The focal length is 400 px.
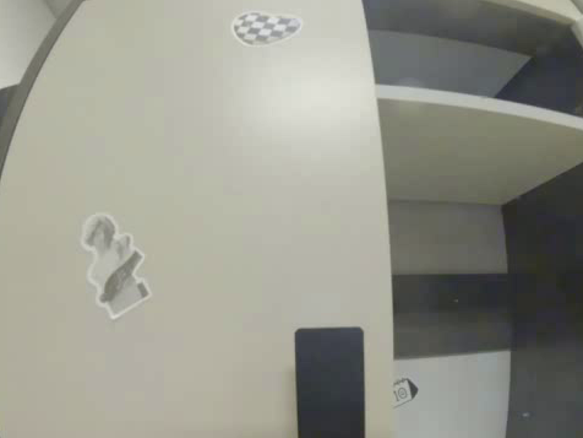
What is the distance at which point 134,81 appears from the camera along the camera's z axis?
0.819 ft

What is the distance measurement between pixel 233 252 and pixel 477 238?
418 millimetres

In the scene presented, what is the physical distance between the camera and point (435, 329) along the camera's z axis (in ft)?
1.548

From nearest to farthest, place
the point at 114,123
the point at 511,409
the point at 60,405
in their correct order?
the point at 60,405
the point at 114,123
the point at 511,409

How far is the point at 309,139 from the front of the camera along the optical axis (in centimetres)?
22.7

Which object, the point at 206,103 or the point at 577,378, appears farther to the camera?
the point at 577,378

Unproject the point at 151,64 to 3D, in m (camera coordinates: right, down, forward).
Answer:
(-0.101, -0.132, 0.255)

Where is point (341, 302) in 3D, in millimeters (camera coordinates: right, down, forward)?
(26, 48, 196)

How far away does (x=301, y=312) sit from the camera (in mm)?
195

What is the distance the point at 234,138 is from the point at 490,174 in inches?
12.86

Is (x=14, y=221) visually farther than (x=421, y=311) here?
No

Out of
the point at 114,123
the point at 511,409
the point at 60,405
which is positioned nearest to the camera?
the point at 60,405

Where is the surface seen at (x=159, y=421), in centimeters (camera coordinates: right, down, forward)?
(-7.5, 12.1, 17.9)

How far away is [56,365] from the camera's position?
0.622ft

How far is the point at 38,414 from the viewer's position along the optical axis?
0.180 meters

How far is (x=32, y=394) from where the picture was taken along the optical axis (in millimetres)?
184

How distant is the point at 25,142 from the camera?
0.239m

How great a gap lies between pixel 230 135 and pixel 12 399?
23.8 cm

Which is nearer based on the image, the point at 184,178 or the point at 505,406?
the point at 184,178

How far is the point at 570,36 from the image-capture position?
30.3 cm

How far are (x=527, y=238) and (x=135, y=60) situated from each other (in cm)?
49.2

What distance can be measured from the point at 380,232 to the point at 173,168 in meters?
0.126

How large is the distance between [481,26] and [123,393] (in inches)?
19.17
